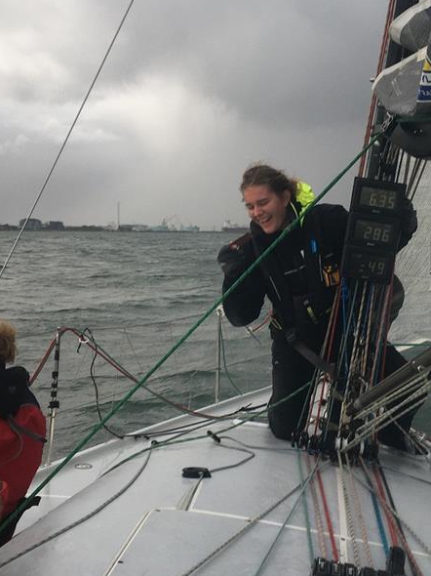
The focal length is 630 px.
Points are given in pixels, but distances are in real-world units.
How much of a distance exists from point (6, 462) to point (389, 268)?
1399mm

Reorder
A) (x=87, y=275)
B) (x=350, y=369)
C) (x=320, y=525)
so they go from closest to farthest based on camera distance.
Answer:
(x=320, y=525) < (x=350, y=369) < (x=87, y=275)

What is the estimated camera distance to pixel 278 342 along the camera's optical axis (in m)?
2.85

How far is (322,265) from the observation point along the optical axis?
2529 millimetres

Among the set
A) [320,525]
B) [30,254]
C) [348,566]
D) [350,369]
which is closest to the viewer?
[348,566]

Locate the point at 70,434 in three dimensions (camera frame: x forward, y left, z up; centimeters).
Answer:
(474, 107, -108)

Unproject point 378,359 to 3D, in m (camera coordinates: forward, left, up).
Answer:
(2.38, -0.63, -0.27)

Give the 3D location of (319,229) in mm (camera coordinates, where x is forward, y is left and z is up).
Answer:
(2512, -421, 236)

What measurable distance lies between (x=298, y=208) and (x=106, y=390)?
13.2 ft

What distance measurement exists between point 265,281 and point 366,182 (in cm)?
64

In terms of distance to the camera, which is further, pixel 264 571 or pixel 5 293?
pixel 5 293

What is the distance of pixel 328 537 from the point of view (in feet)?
5.91

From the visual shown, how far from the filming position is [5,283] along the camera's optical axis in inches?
621

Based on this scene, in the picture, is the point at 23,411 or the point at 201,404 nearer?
the point at 23,411

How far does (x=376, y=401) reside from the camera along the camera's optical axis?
1.99 metres

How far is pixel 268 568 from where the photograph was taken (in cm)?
160

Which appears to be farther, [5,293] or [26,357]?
[5,293]

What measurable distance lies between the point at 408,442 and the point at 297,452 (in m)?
0.52

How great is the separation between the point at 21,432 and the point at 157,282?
1587cm

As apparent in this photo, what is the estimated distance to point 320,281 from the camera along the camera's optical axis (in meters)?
2.53

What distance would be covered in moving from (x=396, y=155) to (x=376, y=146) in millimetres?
101

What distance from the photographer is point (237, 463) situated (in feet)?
8.05

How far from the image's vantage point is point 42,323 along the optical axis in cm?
963
